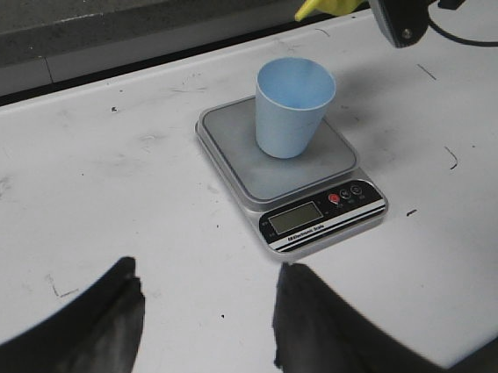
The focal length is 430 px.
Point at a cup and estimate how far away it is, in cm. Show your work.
Location: (296, 88)
Opposite edges: (295, 58), (295, 155)
Apparent size = 155 − 58 = 97 px
Real size ≈ 9.8 cm
Distance from the camera = focal length × real size / apparent size = 430 × 9.8 / 97 = 43.4 cm
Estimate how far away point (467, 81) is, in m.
0.618
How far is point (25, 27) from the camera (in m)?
0.480
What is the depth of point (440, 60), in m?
0.645
